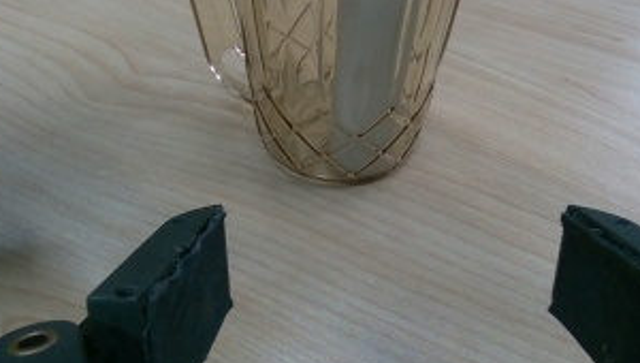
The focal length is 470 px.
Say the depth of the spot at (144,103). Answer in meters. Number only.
0.218

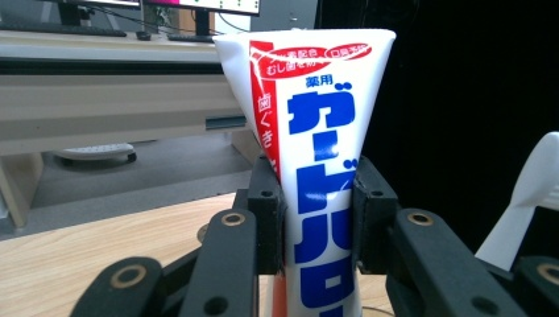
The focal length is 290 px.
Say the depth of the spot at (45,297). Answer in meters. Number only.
0.268

